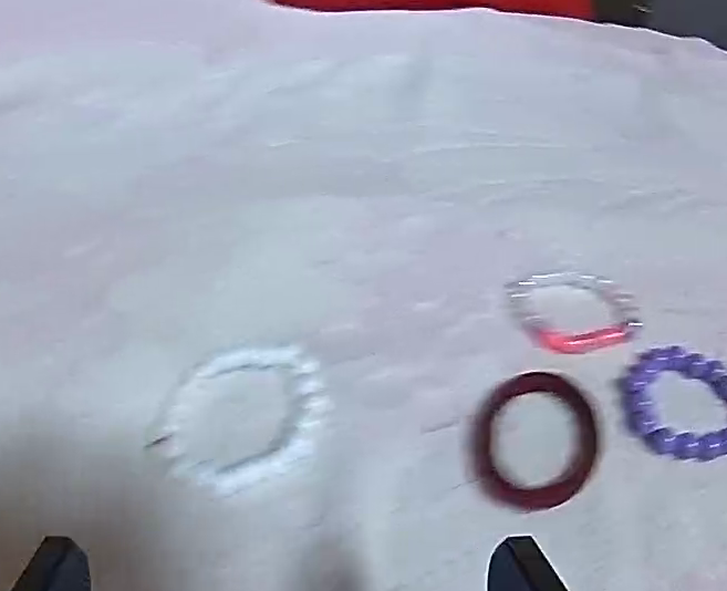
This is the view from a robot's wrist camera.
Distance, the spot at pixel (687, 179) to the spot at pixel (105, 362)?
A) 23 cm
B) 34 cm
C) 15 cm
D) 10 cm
B
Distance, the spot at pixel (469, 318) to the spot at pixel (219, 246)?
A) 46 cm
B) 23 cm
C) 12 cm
C
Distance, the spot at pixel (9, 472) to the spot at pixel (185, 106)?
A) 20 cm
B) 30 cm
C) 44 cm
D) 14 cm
B
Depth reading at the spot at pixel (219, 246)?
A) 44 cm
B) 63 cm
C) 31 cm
C
